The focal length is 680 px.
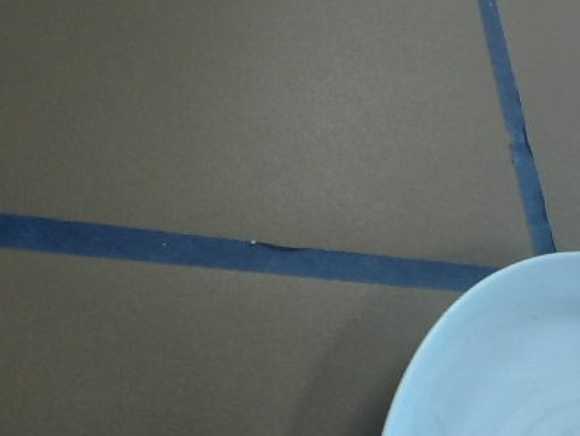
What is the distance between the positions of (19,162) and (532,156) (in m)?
0.186

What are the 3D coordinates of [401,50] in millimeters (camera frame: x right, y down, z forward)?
(45, -67, 270)

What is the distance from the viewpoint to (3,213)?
7.52 inches

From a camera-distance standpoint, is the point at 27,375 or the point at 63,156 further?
the point at 63,156

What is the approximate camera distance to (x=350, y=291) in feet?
0.706

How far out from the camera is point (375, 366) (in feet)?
0.680

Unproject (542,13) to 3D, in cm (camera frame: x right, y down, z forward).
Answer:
(11.8, -9.5, 30.9)

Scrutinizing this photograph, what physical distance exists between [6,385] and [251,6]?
15.6 cm

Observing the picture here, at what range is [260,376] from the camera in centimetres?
19.6

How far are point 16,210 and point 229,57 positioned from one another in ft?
0.298

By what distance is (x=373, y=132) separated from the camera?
9.70 inches

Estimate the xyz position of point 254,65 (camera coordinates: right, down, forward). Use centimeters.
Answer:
(-1.3, -5.5, 24.3)

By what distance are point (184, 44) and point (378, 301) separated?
11.0cm

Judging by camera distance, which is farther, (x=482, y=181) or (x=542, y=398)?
(x=482, y=181)

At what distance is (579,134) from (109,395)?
0.693ft

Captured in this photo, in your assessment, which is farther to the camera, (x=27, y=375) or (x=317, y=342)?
(x=317, y=342)

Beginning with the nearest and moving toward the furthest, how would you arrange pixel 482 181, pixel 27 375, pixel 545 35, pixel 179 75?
pixel 27 375, pixel 179 75, pixel 482 181, pixel 545 35

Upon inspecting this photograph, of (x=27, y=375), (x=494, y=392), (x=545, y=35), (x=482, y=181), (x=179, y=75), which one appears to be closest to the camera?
(x=27, y=375)

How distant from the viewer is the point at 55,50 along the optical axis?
0.720 feet

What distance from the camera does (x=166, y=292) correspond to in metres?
0.197

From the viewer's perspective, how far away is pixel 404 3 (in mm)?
283

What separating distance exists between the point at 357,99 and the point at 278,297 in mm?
86

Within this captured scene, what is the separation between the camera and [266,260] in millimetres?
211
